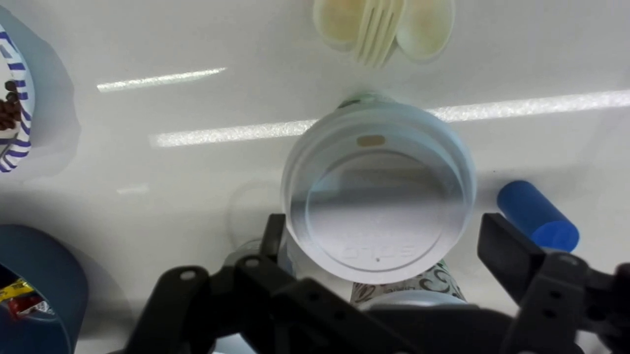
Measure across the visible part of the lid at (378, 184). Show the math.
Physical span ≈ 8.5 cm
Edge pixels: (345, 279), (408, 104)
Span in pixels = √((408 - 345)² + (279 - 104)²) = 186 px
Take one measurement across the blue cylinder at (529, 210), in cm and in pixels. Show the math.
Physical span ≈ 6.5 cm
Edge pixels: (504, 186), (571, 251)
Span in pixels = √((571 - 504)² + (251 - 186)²) = 93 px
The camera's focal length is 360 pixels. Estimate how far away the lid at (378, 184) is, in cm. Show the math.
Depth = focal length × physical span / span in pixels = 360 × 8.5 / 186 = 16.5 cm
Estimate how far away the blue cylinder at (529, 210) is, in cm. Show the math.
Depth = focal length × physical span / span in pixels = 360 × 6.5 / 93 = 25.2 cm
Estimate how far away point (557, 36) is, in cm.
23.5
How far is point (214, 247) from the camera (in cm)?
33.0
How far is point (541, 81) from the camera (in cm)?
24.7
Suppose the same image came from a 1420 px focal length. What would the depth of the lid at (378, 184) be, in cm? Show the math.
Depth = focal length × physical span / span in pixels = 1420 × 8.5 / 186 = 64.9 cm
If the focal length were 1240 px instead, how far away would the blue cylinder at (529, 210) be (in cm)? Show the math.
Depth = focal length × physical span / span in pixels = 1240 × 6.5 / 93 = 86.7 cm
